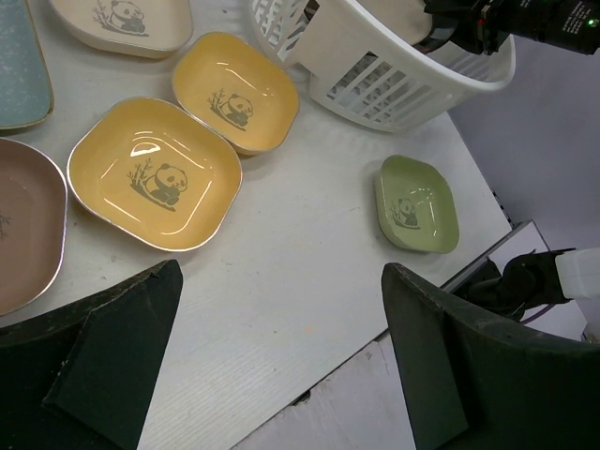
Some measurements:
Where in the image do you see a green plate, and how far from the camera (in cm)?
(417, 205), 56.8 cm

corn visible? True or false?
false

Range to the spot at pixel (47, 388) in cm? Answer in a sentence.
Relative to the camera, the spot at pixel (47, 388) sits at a depth of 7.2 cm.

